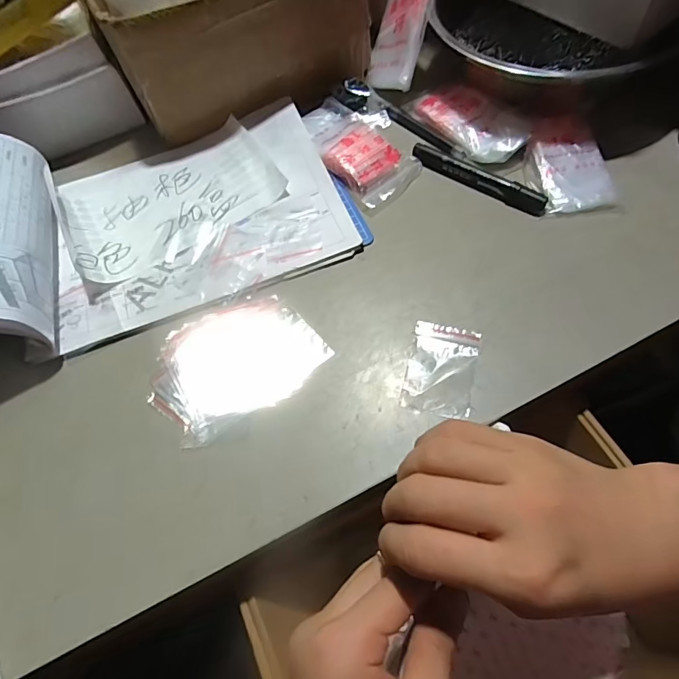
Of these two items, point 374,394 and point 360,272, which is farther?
point 360,272

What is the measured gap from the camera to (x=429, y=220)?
0.389m

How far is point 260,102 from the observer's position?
1.539ft

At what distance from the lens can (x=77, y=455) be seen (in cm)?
32.5

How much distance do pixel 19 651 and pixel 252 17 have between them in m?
0.513

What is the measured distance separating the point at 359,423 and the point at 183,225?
10.17 inches

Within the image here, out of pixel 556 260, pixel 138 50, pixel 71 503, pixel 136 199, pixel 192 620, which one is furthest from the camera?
pixel 192 620

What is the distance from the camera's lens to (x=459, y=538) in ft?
0.606

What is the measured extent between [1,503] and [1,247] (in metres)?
0.190

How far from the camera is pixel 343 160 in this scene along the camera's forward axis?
41.4cm

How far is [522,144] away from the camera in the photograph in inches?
15.67

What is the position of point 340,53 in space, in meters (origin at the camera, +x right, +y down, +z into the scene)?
(0.002, -0.305, 0.465)

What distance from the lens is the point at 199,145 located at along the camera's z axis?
0.479m

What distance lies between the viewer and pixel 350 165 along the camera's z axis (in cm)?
40.9

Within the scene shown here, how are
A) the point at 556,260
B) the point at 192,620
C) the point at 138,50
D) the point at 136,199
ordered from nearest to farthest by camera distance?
the point at 556,260
the point at 138,50
the point at 136,199
the point at 192,620

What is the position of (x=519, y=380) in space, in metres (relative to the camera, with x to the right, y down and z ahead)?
(0.129, 0.030, 0.310)

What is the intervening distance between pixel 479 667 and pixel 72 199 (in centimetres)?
51.5

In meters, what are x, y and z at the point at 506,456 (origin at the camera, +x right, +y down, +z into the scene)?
(0.077, 0.054, 0.199)

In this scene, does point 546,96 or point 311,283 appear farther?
point 546,96

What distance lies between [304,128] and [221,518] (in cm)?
36.9

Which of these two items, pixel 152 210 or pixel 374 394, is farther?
pixel 152 210

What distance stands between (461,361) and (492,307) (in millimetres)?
55

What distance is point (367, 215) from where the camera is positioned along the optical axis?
1.316ft
